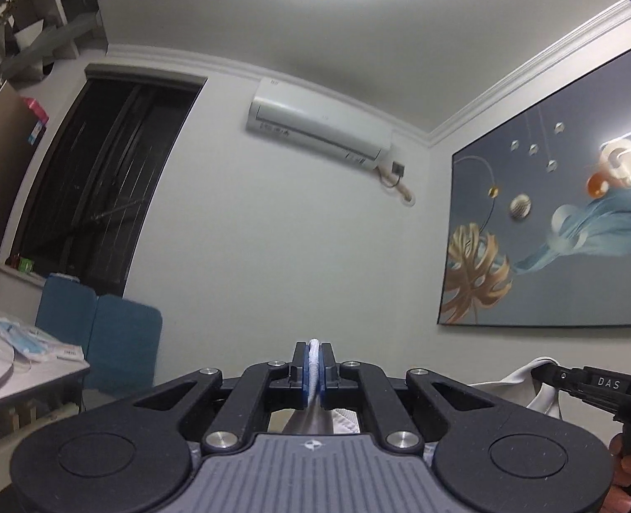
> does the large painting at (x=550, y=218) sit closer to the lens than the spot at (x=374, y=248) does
yep
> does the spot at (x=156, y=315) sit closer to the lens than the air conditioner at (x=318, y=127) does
yep
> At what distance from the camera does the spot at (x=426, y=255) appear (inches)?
Close to 69.4 in.
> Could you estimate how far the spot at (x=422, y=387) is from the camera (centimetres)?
About 8.3 cm.
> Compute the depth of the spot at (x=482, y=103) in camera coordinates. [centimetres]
That's 150.1 cm.
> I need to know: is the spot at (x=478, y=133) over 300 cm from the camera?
nope
